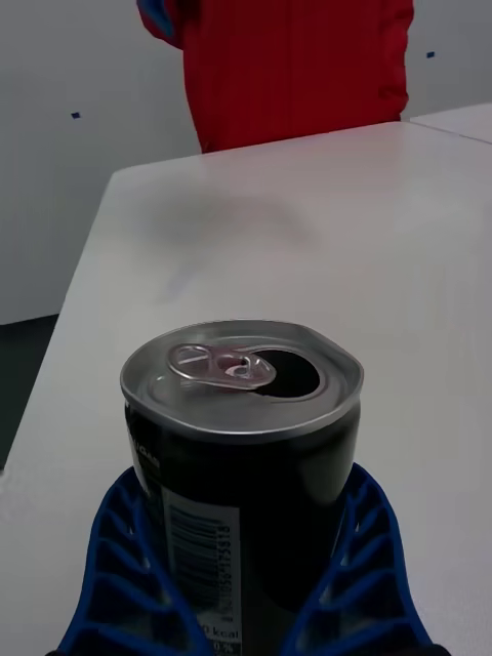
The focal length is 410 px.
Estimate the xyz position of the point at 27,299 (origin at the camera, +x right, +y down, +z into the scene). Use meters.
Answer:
(-0.895, -0.130, 1.670)

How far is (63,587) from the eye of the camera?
0.514 feet

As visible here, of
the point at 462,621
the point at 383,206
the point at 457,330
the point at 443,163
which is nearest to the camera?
the point at 462,621

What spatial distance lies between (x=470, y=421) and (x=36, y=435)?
23.3 cm

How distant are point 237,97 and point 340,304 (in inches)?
24.79

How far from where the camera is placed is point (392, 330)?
10.57 inches

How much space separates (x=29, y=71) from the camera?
4.085ft

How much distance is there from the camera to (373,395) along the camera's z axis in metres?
0.222

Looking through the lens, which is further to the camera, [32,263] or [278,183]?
[32,263]

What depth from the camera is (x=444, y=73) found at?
1.560m

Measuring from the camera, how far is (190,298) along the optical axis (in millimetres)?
329

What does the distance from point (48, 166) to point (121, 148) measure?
26.4 centimetres

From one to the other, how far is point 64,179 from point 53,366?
1386 millimetres

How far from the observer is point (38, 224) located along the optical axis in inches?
59.34

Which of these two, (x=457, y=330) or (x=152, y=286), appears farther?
(x=152, y=286)

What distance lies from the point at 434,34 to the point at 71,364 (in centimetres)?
184.7

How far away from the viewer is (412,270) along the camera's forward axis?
0.334m

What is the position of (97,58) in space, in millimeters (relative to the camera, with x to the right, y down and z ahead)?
(-454, -860, 1256)

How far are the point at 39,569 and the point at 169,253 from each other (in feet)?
0.992

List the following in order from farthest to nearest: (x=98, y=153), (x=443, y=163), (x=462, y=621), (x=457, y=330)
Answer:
(x=98, y=153), (x=443, y=163), (x=457, y=330), (x=462, y=621)

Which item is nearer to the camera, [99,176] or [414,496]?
[414,496]

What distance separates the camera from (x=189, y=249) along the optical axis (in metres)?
0.411

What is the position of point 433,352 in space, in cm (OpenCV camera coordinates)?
(11.8, 1.3, 24.7)
